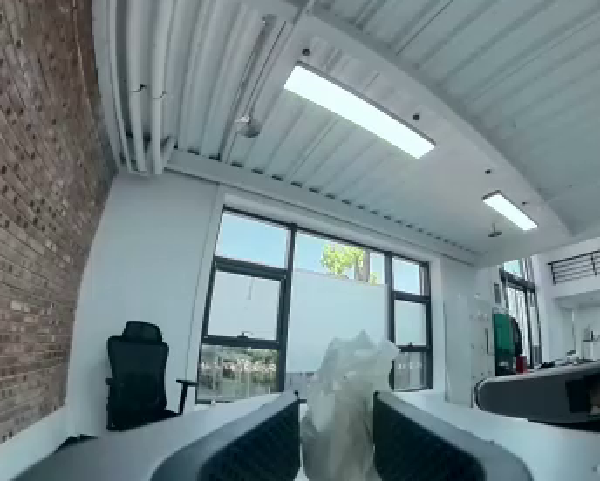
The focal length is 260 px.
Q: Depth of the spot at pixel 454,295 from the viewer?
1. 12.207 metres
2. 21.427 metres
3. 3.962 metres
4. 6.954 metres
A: 3.
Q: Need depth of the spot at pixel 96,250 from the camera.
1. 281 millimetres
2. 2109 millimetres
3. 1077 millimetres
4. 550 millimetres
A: 2.
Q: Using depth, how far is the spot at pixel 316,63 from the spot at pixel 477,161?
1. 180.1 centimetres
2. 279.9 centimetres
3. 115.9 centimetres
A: 1.
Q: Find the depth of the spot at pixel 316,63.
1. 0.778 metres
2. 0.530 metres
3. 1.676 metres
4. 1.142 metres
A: 3.
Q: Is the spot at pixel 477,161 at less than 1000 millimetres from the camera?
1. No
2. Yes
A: 1.
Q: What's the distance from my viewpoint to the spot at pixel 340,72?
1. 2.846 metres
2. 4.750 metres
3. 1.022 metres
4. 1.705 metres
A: 4.
